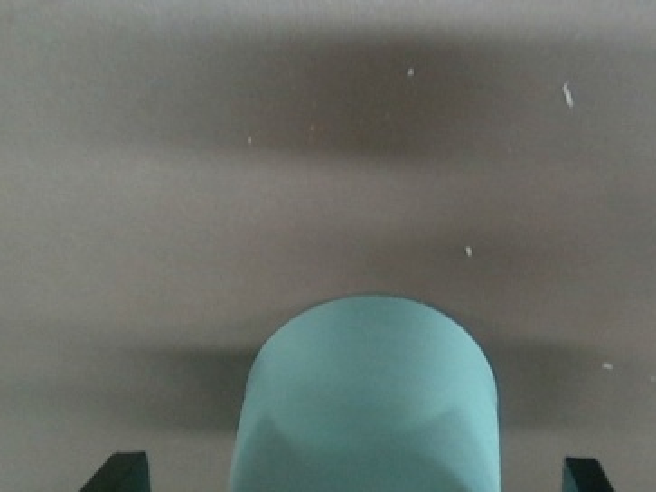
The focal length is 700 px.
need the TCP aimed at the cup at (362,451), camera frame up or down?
up
